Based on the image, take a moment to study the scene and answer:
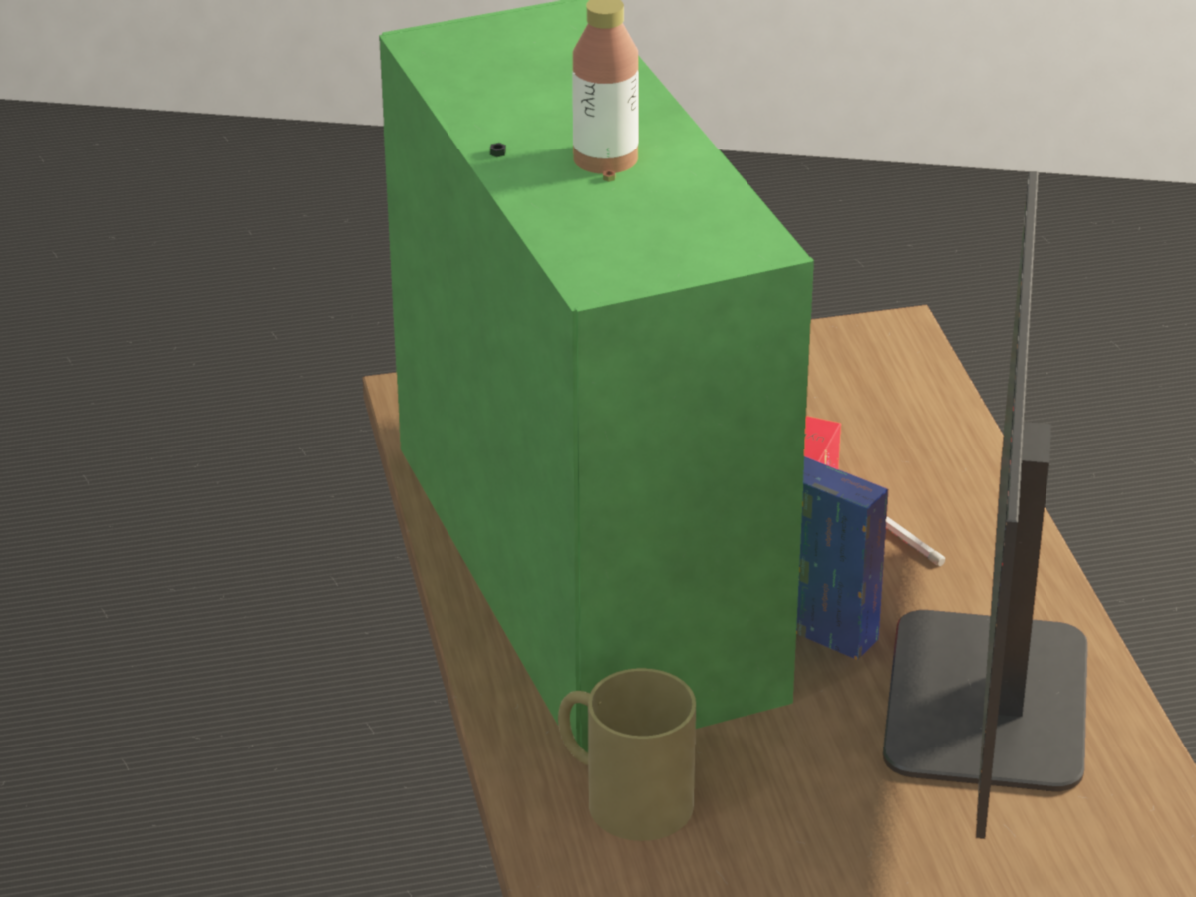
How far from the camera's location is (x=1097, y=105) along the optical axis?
4954 mm

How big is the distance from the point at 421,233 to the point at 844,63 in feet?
8.196

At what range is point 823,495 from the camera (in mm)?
2509

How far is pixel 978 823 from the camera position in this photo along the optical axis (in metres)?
2.283

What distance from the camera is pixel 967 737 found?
2.486 meters

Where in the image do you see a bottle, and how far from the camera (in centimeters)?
(605,92), 234.0 centimeters

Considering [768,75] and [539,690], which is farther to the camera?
[768,75]

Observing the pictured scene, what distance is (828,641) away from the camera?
2.594 meters

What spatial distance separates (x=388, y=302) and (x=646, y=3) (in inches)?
28.29

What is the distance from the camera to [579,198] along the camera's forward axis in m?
2.352

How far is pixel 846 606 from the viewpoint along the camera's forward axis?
255.9 centimetres

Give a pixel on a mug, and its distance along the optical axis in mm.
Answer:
[637,751], 2341 mm

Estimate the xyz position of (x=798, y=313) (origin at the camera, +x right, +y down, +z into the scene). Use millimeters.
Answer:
(158, -106, 2297)

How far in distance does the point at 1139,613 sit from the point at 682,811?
70.68 inches

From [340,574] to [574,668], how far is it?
1742 mm

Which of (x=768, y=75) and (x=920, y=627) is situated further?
(x=768, y=75)

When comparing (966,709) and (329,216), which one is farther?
(329,216)

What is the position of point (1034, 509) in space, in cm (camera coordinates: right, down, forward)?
(35.6, 5.0, 237.8)

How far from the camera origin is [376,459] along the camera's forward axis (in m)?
4.359
